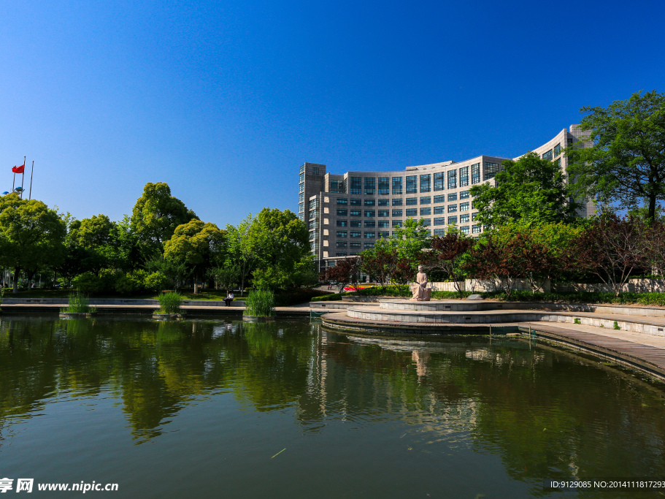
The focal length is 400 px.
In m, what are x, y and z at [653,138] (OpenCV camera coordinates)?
(25.68, -8.86, 31.29)

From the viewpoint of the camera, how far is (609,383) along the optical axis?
881 cm

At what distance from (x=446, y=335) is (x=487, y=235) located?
760 inches

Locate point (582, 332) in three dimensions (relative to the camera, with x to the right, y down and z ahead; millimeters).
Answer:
(9685, 3206, 15217)

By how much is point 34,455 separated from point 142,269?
4531cm

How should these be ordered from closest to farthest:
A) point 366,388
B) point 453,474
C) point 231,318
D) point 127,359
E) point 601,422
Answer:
point 453,474
point 601,422
point 366,388
point 127,359
point 231,318

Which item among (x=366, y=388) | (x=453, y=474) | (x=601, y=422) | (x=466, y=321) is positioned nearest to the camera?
(x=453, y=474)

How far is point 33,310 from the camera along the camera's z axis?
26147 millimetres

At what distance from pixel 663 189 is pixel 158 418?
129ft

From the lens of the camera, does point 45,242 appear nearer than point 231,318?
No

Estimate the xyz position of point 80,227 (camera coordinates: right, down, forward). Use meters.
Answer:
(-32.03, -2.77, 50.80)

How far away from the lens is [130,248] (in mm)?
49384

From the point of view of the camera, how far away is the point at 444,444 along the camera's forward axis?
5521 mm

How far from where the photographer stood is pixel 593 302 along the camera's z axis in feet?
80.6

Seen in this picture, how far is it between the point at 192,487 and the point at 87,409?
12.7 ft

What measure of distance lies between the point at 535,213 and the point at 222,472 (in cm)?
3721

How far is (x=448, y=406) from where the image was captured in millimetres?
7240

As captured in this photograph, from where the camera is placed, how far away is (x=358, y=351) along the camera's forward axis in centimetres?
1326

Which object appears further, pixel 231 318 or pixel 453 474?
pixel 231 318

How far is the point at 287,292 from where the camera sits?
38030 millimetres

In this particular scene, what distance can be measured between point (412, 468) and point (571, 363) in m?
8.53

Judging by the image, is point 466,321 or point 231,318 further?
point 231,318

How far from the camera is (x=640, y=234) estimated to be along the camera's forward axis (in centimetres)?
2317
